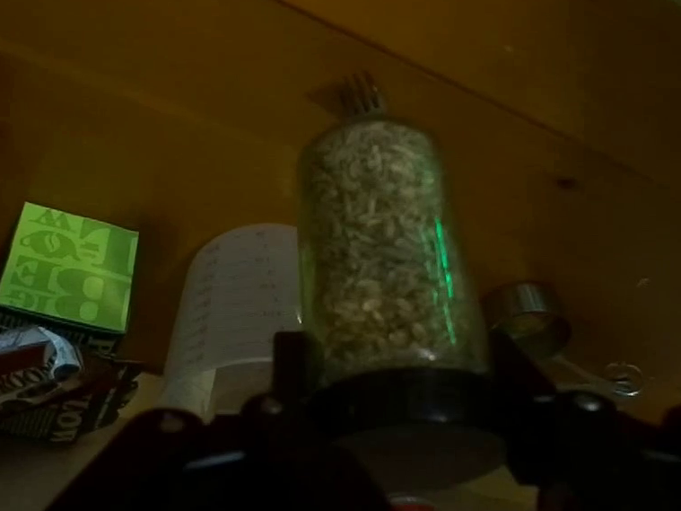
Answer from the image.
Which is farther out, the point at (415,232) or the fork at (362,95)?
the fork at (362,95)
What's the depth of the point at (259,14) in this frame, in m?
0.310 meters
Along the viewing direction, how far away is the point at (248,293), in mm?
340 millimeters
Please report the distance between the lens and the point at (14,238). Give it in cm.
34.4 centimeters
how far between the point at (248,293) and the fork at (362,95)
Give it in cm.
11.7 centimeters
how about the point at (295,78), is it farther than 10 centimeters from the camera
yes
